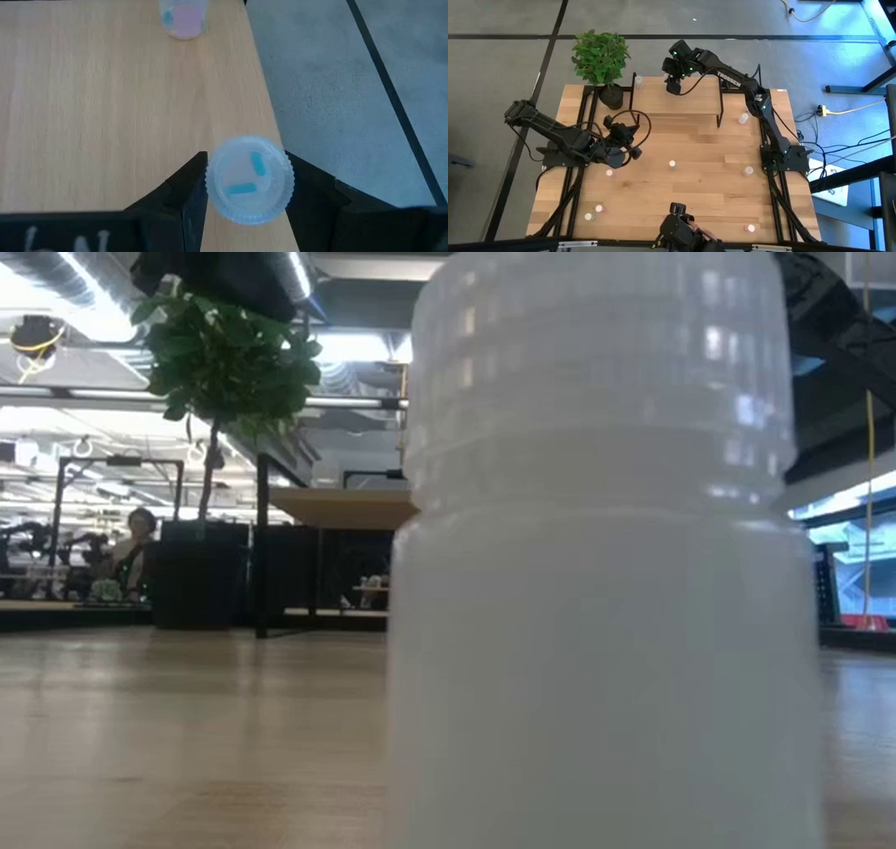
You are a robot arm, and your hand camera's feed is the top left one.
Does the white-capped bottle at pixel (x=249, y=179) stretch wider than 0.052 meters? Nope.
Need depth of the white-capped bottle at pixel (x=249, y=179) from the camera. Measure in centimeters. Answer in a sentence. The camera is separated from the white-capped bottle at pixel (x=249, y=179) by 8.0 centimeters.
